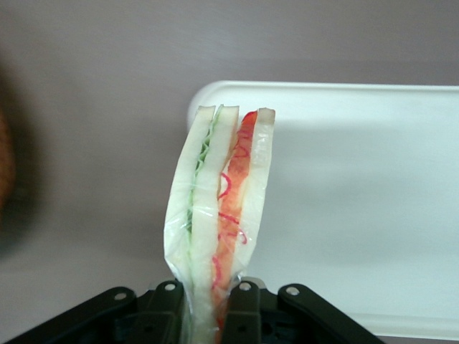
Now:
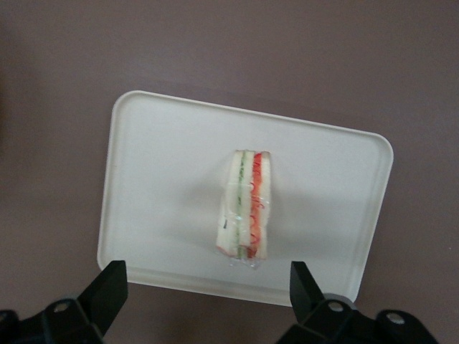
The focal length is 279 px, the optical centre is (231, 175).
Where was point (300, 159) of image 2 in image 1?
out of view
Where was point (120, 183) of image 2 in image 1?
hidden
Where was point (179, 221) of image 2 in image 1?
[299, 249]
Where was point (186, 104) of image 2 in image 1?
[299, 92]
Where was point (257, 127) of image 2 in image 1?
[407, 110]
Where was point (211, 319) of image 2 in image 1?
out of view
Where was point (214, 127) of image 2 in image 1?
[342, 118]
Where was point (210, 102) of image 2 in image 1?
[334, 82]
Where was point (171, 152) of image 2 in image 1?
[282, 162]
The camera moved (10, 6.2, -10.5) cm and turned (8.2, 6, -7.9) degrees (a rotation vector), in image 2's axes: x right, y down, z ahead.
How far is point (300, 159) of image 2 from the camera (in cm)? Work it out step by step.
Same point in image 1: out of view, so can't triangulate
Depth by eye ≈ 37.8 cm
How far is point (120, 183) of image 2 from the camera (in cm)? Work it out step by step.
Same point in image 1: hidden, so can't triangulate
Depth by eye ≈ 37.9 cm
